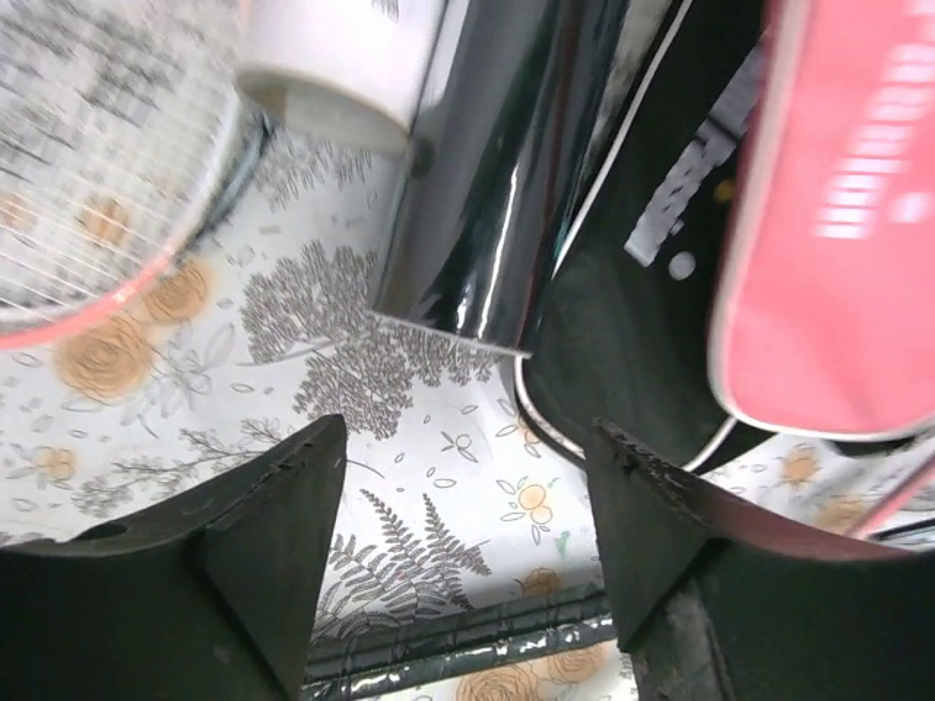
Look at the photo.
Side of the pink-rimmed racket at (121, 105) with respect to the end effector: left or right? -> Looks like left.
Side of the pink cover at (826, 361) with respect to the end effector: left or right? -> Looks like right.
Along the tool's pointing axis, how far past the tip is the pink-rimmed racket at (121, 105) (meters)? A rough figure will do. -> Approx. 0.15 meters.
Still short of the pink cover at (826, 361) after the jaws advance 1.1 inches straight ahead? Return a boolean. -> True
